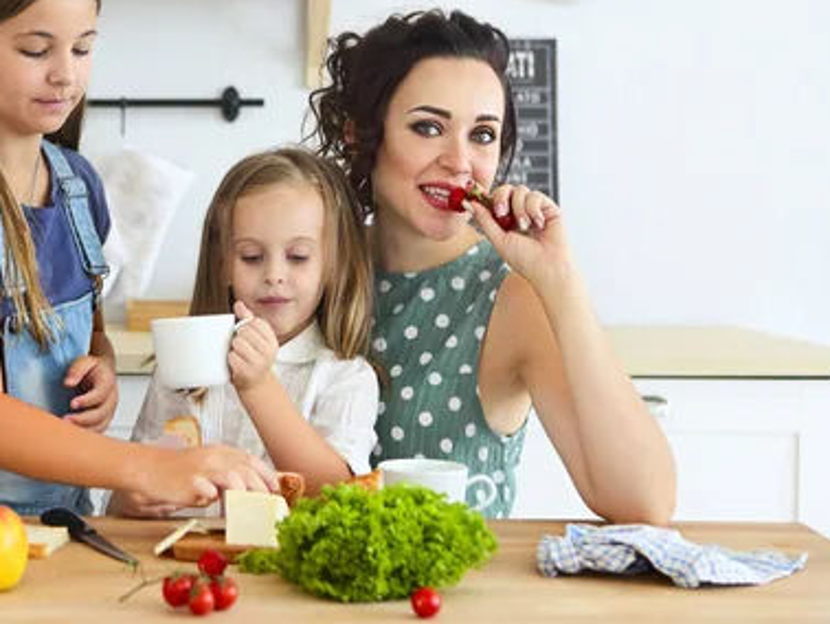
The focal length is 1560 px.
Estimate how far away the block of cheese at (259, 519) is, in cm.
140.3
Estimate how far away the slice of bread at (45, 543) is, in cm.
143.9
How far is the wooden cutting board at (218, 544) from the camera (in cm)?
141.2
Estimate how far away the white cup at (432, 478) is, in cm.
143.9
